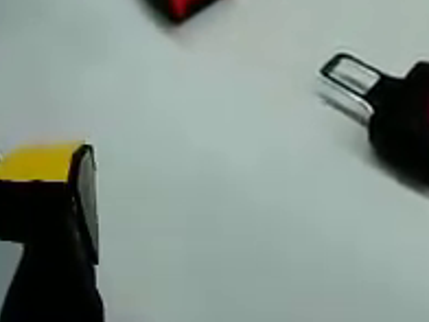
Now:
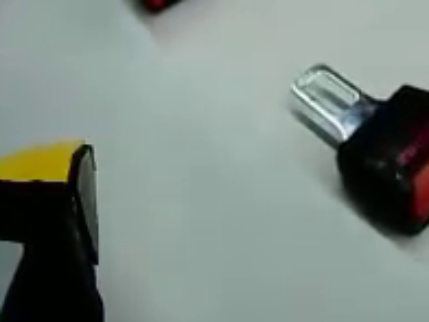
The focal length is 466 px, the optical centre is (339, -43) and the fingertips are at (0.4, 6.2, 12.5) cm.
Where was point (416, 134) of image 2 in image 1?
out of view
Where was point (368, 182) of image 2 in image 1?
[400, 144]
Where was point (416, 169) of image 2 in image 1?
out of view
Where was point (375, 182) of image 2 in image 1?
[407, 142]
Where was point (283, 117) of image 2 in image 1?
[310, 101]
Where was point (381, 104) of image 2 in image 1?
[400, 80]
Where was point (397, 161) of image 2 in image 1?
[426, 120]
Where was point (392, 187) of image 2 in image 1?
[424, 143]
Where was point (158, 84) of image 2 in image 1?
[185, 85]
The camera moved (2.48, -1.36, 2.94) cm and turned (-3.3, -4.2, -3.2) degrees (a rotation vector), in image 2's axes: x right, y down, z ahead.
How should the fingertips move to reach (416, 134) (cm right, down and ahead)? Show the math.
Same point in image 1: out of view, so can't triangulate
Depth by eye ~ 16.6 cm
Right of the camera ~ 2.9 cm
Down from the camera ~ 6.7 cm
Offset = (right, down, depth) - fingertips = (2.9, 6.7, 16.6) - (0.4, 6.2, 12.5) = (2.5, 0.5, 4.1) cm
Would the fingertips close on that exact spot? no
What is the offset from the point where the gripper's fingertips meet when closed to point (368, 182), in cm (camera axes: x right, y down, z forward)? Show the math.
Same point in image 1: (400, 144)
Lens distortion: too large to triangulate
Depth by eye ~ 16.2 cm
Right of the camera ~ 1.1 cm
Down from the camera ~ 8.6 cm
Offset = (right, down, depth) - fingertips = (1.1, 8.6, 16.2) - (0.4, 6.2, 12.5) = (0.7, 2.4, 3.7) cm
Would the fingertips close on that exact spot? no
